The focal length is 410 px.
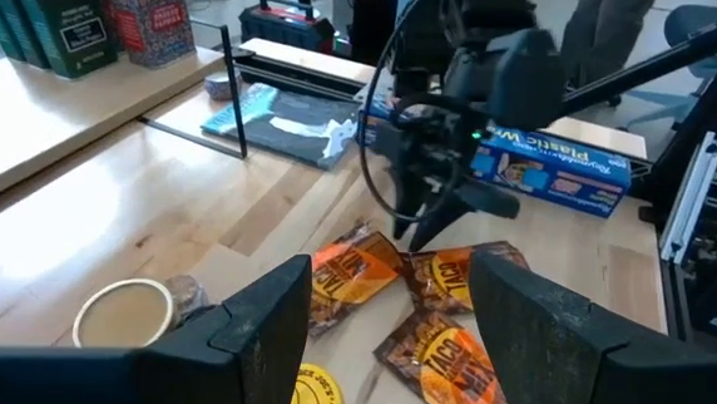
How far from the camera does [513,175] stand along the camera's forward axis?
0.524 metres

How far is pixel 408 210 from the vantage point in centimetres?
43.3

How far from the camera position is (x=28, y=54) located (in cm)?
40.0

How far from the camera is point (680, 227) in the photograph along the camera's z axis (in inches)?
18.28

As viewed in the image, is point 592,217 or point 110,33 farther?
point 592,217

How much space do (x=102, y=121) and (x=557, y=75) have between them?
37.6cm

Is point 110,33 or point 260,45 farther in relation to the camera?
point 260,45

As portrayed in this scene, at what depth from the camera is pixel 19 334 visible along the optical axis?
0.346 meters

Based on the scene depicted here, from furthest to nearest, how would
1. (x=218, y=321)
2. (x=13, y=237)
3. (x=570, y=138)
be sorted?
(x=570, y=138) > (x=13, y=237) > (x=218, y=321)

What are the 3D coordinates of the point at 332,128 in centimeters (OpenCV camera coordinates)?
(-3.9, -10.9, 60.5)

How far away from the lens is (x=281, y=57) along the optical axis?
0.792 m

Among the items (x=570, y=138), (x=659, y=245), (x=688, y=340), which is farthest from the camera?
(x=570, y=138)

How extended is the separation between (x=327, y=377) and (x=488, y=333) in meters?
0.162

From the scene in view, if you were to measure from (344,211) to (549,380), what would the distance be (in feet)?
1.389

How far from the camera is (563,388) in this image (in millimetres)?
67

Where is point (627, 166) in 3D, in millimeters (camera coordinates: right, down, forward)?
(329, -44, 500)

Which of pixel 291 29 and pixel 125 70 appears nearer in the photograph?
pixel 125 70

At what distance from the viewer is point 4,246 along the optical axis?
0.415 m

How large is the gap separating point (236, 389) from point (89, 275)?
0.425 m

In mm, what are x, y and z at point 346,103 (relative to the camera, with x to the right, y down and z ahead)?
(-20, -159, 656)

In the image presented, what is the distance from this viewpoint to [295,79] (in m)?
0.712

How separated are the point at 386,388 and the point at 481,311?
0.272m

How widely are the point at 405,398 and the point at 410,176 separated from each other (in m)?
0.205
